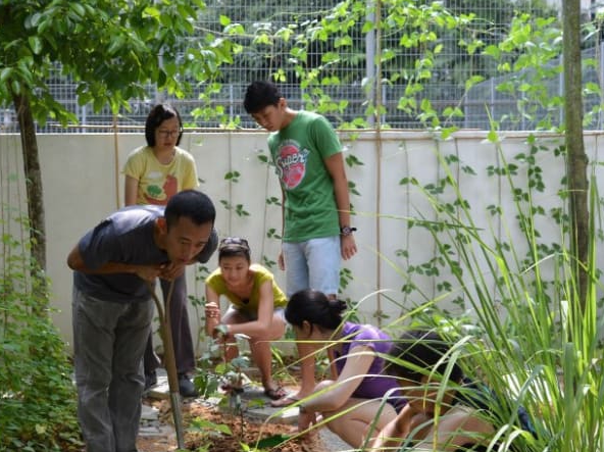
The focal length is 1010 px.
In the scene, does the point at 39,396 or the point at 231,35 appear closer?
the point at 39,396

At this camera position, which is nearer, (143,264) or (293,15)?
(143,264)

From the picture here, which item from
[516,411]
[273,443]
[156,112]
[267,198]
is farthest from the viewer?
[267,198]

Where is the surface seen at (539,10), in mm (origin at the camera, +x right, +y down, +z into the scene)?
(1894, -1720, 8127)

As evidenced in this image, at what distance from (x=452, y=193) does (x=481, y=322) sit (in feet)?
16.4

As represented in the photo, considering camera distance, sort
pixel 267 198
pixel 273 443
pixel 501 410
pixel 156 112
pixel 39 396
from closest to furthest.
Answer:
pixel 501 410, pixel 273 443, pixel 39 396, pixel 156 112, pixel 267 198

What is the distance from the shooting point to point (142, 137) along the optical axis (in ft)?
22.6

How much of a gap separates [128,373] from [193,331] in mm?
3047

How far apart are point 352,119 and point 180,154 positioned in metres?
2.11

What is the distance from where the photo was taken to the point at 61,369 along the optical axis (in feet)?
15.8

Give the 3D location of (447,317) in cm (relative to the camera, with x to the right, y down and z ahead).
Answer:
(35, 22, 244)

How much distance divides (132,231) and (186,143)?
3699 mm

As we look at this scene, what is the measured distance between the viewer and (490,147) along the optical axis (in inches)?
282

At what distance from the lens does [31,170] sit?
5.72 m

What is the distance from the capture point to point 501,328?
217 centimetres

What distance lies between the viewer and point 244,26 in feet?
24.9

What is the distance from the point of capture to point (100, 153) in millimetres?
6887

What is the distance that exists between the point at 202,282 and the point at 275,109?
212cm

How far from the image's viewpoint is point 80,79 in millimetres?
5311

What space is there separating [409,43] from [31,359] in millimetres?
4062

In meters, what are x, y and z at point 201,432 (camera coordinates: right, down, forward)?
(-0.44, 0.90, 4.37)

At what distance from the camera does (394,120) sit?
7.43 m

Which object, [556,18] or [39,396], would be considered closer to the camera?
[39,396]
